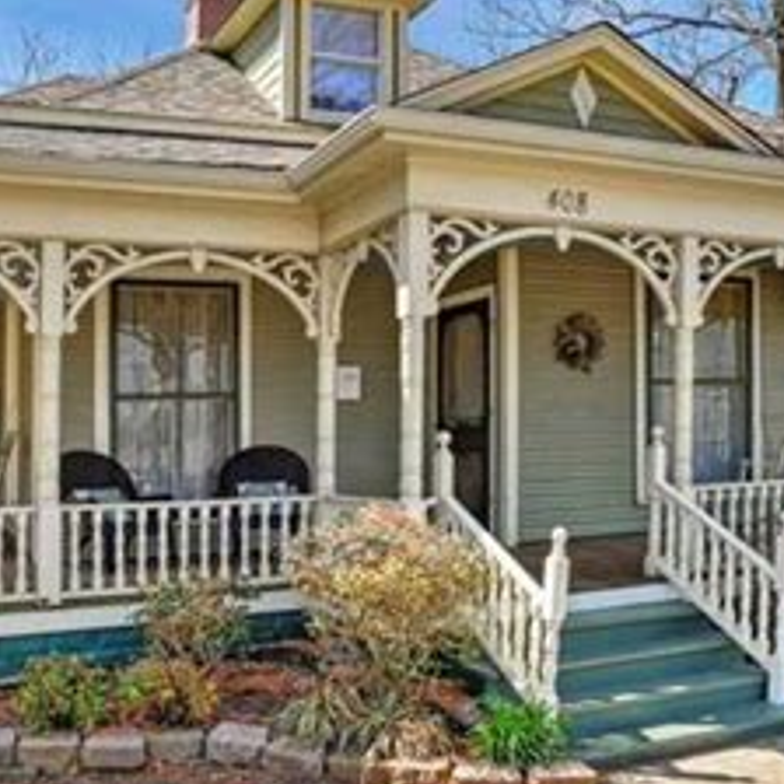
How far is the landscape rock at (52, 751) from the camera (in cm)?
524.6
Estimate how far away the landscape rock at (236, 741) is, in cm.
534.8
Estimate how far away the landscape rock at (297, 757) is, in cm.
523.0
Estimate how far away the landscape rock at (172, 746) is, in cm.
536.7
